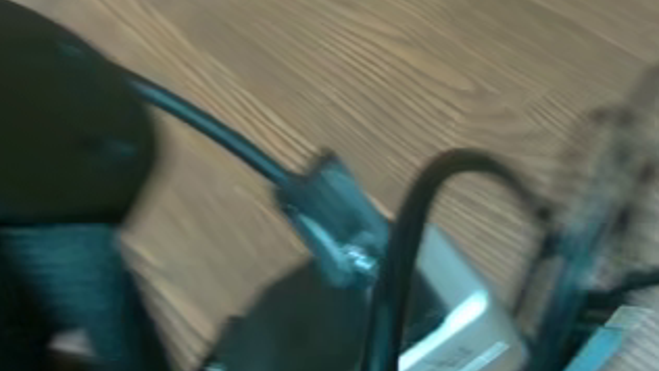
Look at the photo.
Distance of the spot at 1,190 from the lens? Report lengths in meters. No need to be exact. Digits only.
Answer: 0.10
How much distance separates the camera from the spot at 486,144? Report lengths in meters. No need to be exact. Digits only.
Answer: 0.52
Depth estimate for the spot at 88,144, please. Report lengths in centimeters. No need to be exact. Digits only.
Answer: 12
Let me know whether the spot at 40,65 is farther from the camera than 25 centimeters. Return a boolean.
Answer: False
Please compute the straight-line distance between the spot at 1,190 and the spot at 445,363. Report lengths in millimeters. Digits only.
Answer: 104
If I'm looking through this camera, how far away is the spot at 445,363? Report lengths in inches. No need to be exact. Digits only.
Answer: 6
